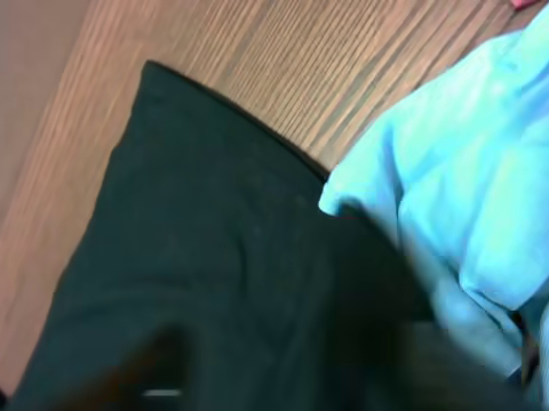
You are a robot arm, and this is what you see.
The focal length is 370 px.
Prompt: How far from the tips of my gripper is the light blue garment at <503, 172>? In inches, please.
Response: I'd put it at 4.2 inches.

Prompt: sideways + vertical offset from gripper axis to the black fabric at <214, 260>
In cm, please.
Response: You'd move 5.9 centimetres left and 7.0 centimetres down.

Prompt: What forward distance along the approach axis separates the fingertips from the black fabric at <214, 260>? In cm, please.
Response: About 14.4 centimetres along the axis.

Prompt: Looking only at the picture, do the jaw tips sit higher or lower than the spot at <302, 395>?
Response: The jaw tips are higher in the picture.

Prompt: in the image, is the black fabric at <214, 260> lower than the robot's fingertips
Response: No.

